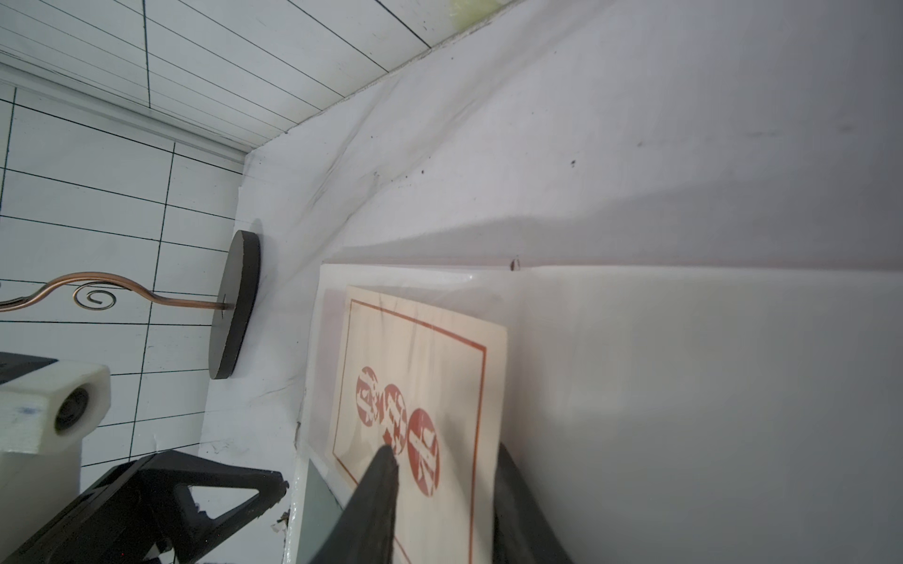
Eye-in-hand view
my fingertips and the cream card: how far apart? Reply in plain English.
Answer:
Straight-line range from the fingertips to the cream card: 1.7 inches.
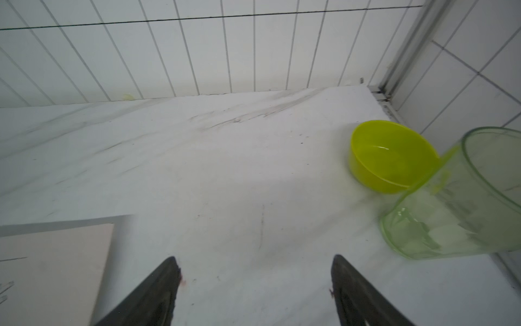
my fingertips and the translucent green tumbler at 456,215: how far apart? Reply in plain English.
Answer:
Straight-line range from the fingertips to the translucent green tumbler: 6.8 inches.
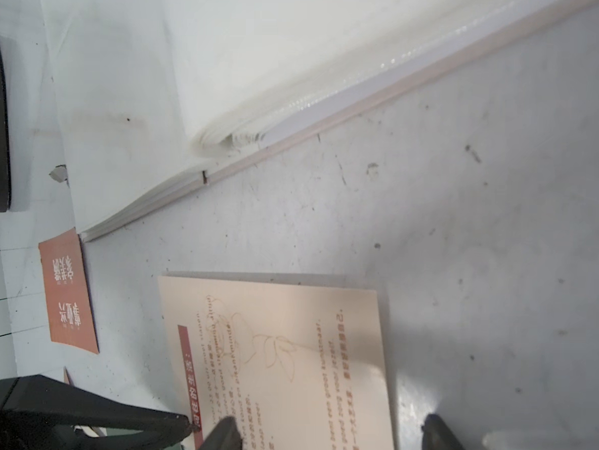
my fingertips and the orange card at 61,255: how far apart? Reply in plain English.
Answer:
Straight-line range from the fingertips to the orange card at 61,255: 13.6 inches.
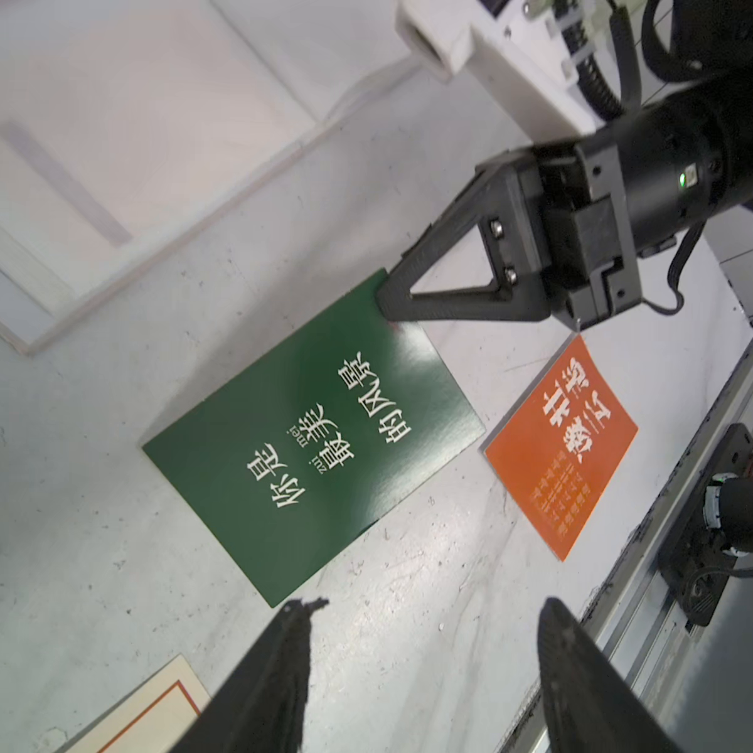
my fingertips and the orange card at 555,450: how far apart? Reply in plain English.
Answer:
Straight-line range from the fingertips to the orange card at 555,450: 10.0 inches.
